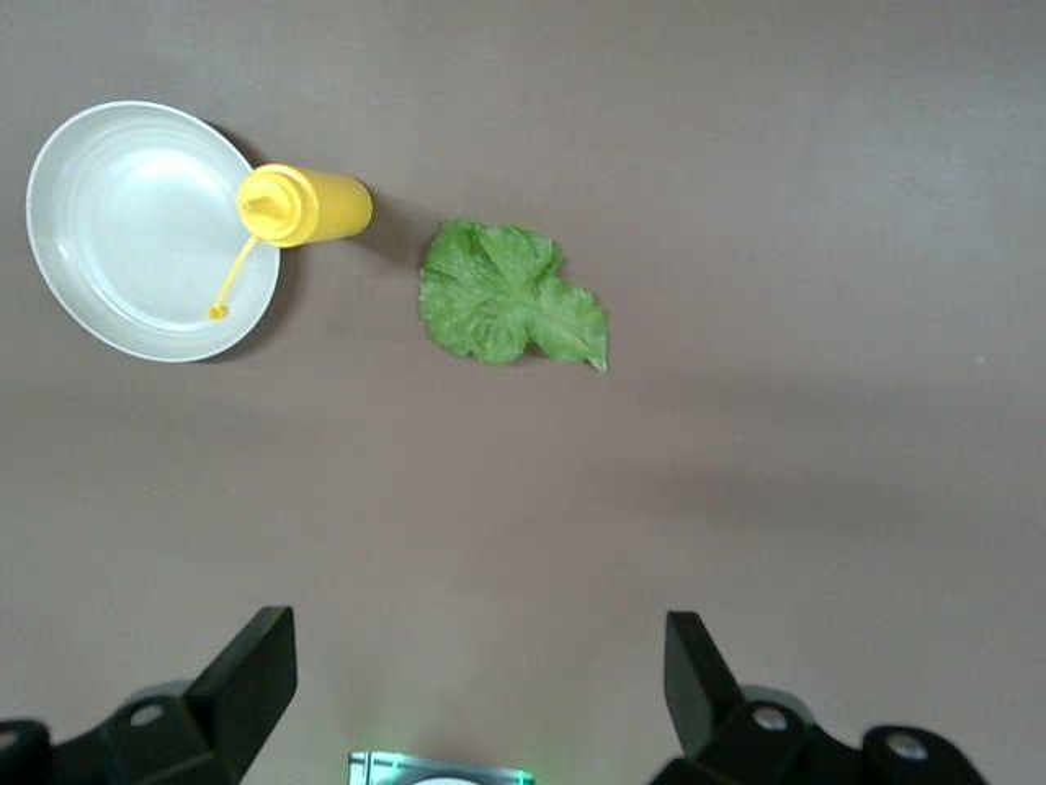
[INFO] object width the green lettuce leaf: 14cm
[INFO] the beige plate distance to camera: 51cm
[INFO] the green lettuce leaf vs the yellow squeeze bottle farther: the green lettuce leaf
